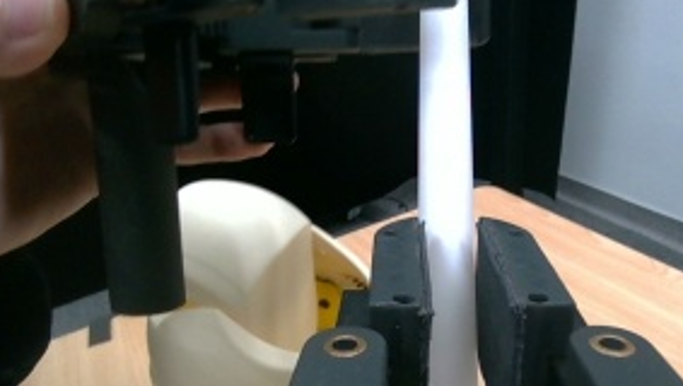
**Next, the distance between the surface at <42, 174> and the surface at <310, 230>. (Unit: m)**
0.150 meters

**What's farther from the viewpoint: the surface at <643, 18> or the surface at <310, 230>?**
the surface at <643, 18>

**I'm checking: the surface at <597, 370> further than 0.04 meters from the camera? (yes/no)**
yes

**How far is the surface at <160, 131> from me, looking through this camera? (Unit: m)**
0.144 meters

**Where along the depth axis is the surface at <343, 155>, counting from the camera? (Unit: m)**
1.682 meters

**How far would I have to move to get from the surface at <343, 155> to the surface at <483, 148> in a straight line? (Unit: m)**
0.465 meters

**Is the surface at <483, 148> farther from the camera than the surface at <42, 174>, or is it the other way around?**
the surface at <483, 148>

